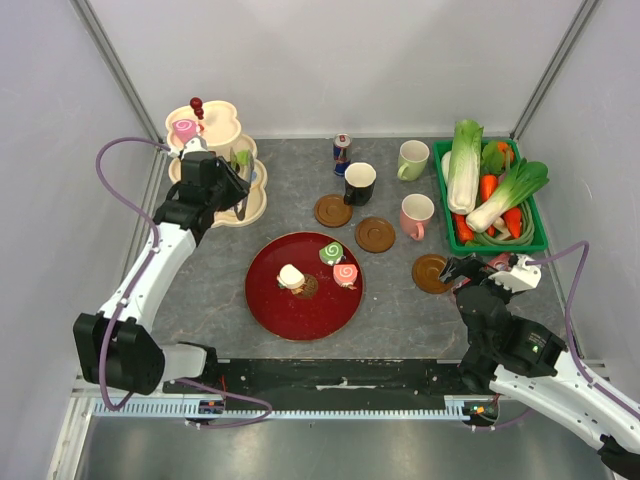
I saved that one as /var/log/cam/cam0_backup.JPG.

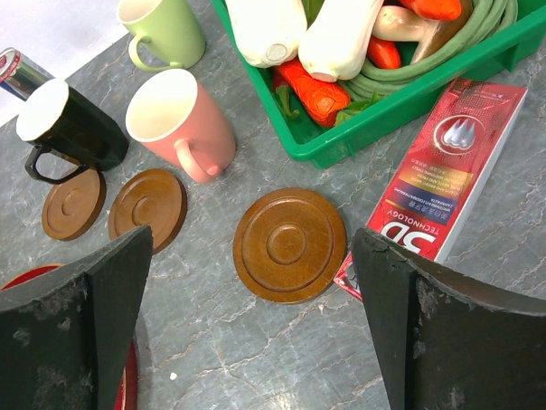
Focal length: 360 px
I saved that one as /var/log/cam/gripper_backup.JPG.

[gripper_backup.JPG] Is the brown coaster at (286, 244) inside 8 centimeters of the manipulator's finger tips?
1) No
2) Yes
1)
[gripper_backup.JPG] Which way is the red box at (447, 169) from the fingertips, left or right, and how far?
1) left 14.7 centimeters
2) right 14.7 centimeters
2)
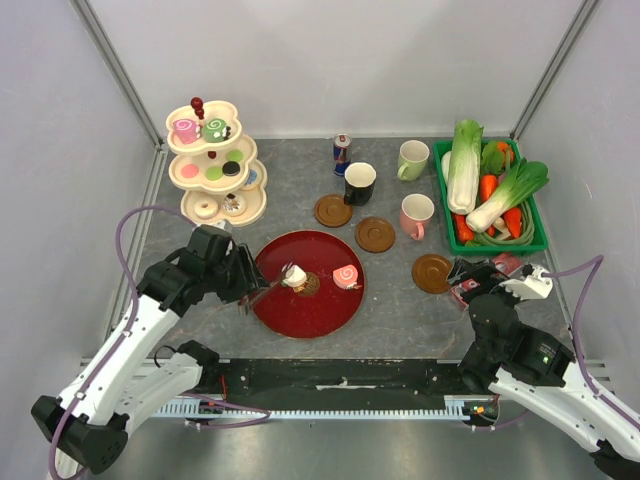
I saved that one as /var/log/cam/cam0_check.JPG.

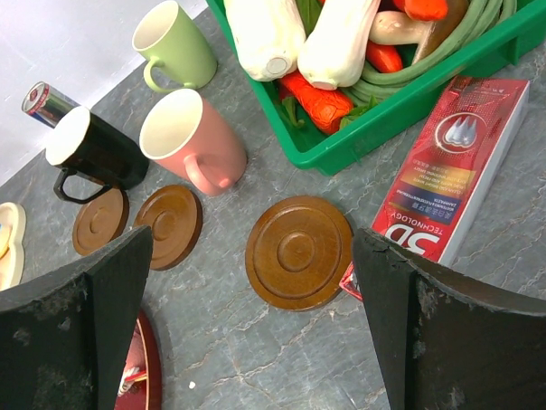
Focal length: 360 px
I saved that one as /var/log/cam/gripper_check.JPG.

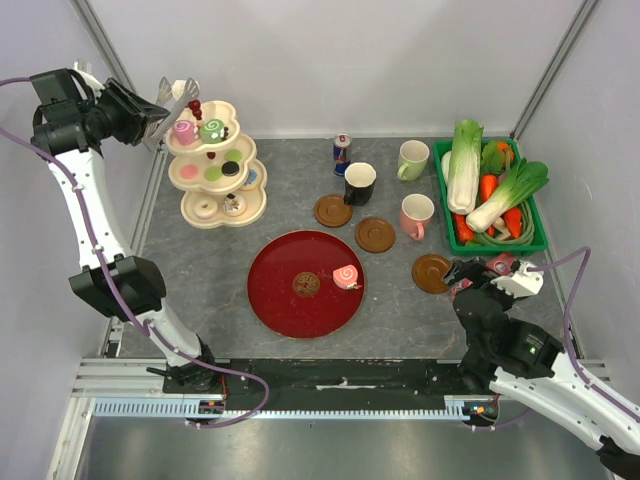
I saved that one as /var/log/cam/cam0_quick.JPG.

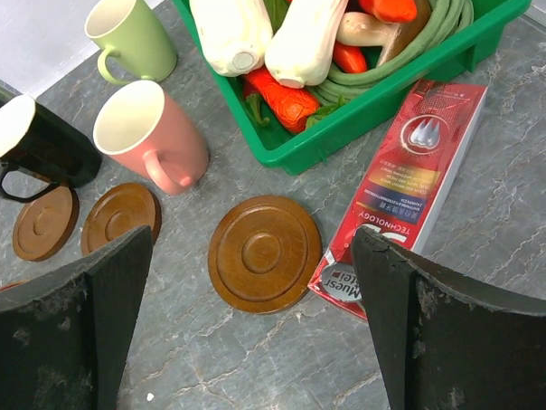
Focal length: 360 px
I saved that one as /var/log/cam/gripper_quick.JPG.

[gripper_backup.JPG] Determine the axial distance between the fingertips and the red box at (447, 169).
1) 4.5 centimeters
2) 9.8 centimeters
2)
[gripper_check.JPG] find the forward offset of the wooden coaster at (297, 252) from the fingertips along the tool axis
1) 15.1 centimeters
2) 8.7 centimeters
2)
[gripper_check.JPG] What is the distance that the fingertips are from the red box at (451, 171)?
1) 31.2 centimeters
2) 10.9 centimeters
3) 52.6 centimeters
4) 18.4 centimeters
4)
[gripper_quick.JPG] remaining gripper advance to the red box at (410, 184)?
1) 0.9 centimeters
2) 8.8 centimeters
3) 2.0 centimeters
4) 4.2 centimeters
2)
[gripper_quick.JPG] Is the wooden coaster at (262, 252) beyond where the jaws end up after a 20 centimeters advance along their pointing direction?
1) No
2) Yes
1)
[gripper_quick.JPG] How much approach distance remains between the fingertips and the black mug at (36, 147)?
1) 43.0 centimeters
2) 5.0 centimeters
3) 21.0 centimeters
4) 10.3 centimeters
3)
